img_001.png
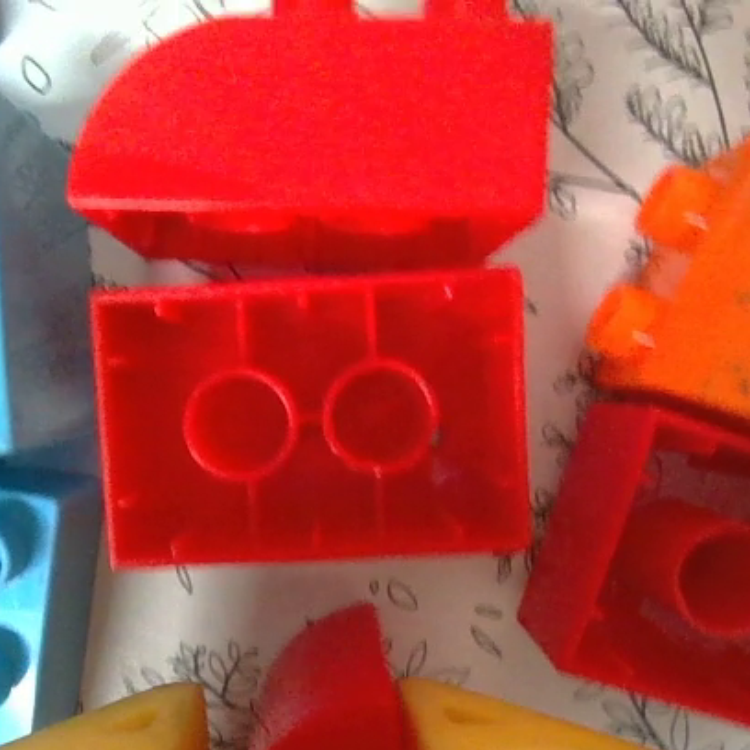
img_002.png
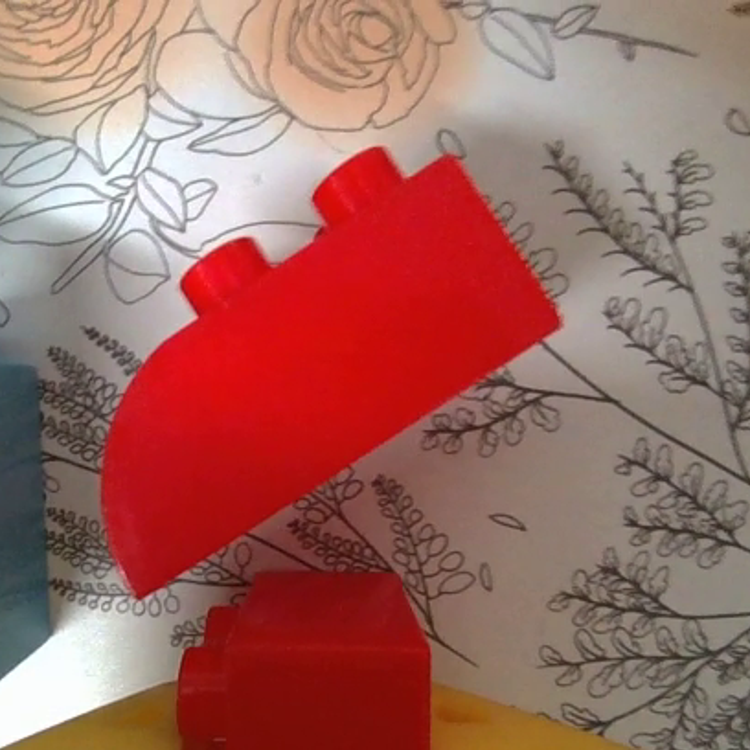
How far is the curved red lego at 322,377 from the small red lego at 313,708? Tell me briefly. My estimate is 3.0cm.
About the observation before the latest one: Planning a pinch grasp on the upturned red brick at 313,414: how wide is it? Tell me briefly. About 3.1cm.
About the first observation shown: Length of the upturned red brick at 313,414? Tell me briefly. About 4.7cm, I think.
